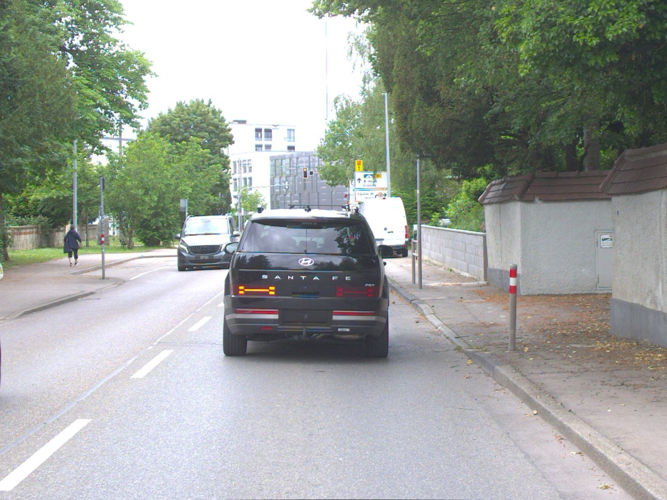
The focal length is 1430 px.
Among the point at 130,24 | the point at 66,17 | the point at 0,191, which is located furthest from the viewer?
the point at 130,24

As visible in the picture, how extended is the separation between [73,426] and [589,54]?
5221mm

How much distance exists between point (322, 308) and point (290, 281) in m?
0.44

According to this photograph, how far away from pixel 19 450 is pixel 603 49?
18.5 ft

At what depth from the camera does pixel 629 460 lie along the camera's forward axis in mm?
8860

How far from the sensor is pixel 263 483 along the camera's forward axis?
8607 mm

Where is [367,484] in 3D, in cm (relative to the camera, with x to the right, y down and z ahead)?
(21, 142, 870)

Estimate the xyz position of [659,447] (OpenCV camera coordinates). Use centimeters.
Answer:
(211, 127, 923)

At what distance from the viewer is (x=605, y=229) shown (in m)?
26.1

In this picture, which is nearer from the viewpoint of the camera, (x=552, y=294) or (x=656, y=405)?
(x=656, y=405)

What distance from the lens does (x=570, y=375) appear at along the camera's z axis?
44.5 feet

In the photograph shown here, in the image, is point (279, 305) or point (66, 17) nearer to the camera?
point (279, 305)

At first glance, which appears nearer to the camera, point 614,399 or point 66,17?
point 614,399

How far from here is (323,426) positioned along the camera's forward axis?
1104 cm

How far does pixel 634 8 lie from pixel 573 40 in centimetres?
55

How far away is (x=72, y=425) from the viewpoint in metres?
11.0

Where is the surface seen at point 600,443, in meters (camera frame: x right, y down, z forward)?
(1.79, 1.28, 9.54)

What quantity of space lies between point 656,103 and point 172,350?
675cm

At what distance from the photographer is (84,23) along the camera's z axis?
2290 inches

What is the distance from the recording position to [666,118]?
13497mm

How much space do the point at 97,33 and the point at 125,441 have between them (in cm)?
5211

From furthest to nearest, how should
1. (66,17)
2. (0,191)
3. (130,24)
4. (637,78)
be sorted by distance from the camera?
(130,24) → (66,17) → (0,191) → (637,78)

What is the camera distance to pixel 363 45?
260ft
